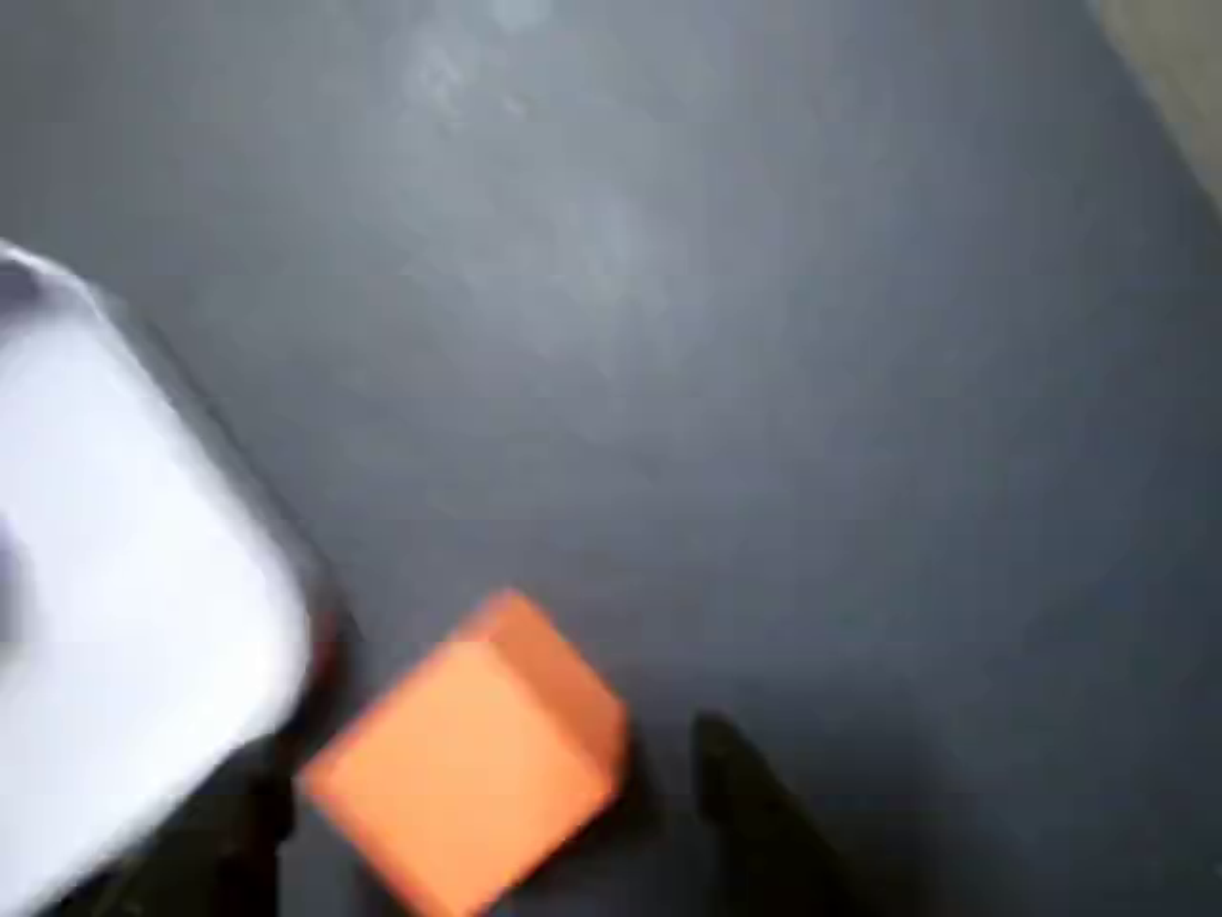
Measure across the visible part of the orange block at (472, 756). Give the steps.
Actual span ≈ 3.0 cm
Edge pixels: (404, 680), (555, 848)
Span in the image = sqrt((555 - 404)^2 + (848 - 680)^2) = 226 px
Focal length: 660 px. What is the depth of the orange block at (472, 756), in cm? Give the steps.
Distance = focal length * actual span / span in the image = 660 * 3.0 / 226 = 8.8 cm
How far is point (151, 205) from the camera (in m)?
0.112
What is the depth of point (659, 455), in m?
0.116
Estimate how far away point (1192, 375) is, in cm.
11.4
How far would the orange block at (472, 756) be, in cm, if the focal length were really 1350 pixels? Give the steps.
Distance = focal length * actual span / span in the image = 1350 * 3.0 / 226 = 17.9 cm
